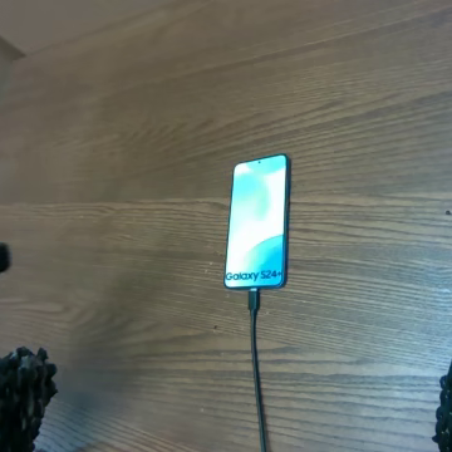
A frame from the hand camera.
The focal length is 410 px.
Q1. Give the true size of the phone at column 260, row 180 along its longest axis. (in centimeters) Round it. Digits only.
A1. 16

